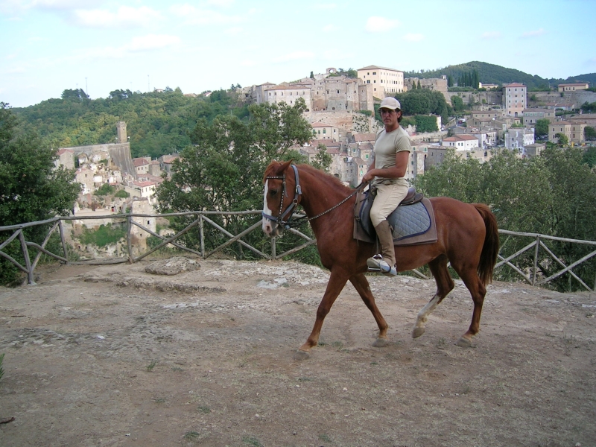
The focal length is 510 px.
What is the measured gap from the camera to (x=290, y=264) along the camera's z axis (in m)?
9.15

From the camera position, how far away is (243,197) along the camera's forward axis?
51.6 feet

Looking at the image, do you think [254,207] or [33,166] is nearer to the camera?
[33,166]

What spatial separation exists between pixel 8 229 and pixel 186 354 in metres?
5.09

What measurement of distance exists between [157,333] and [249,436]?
2.39m

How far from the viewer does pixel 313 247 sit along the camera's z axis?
1581 cm

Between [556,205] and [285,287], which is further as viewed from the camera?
[556,205]

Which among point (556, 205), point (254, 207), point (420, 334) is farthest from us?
point (556, 205)

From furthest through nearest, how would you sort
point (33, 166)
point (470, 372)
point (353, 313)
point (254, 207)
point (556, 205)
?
1. point (556, 205)
2. point (254, 207)
3. point (33, 166)
4. point (353, 313)
5. point (470, 372)

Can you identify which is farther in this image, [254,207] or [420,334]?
[254,207]

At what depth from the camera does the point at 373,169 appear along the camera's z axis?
5.10 m

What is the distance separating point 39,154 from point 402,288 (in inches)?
369

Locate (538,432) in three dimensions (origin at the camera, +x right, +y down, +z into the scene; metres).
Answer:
(1.73, 1.50, 3.65)

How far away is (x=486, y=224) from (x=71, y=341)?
466 cm

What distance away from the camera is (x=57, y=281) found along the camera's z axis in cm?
853

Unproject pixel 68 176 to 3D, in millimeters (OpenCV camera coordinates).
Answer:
(-5966, -1228, 13188)

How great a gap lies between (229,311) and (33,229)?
23.9 feet

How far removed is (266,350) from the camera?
5.22 metres

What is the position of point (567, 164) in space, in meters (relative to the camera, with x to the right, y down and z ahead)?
(12.23, -2.69, 23.06)

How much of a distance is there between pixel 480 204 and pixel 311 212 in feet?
6.63

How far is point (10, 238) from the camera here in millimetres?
8367

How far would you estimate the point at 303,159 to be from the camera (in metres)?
16.4

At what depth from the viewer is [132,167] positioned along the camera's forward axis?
7512 cm
